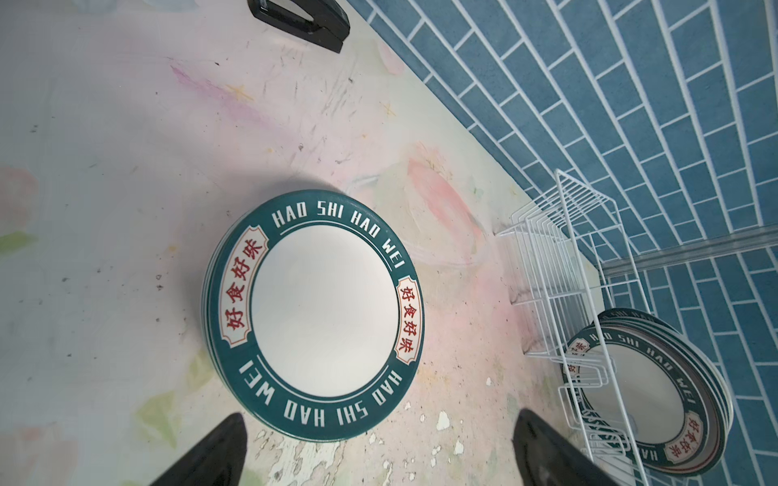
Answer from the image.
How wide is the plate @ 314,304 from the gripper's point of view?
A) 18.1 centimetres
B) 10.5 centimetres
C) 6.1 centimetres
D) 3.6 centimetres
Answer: A)
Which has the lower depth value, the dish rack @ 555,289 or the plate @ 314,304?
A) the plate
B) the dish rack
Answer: A)
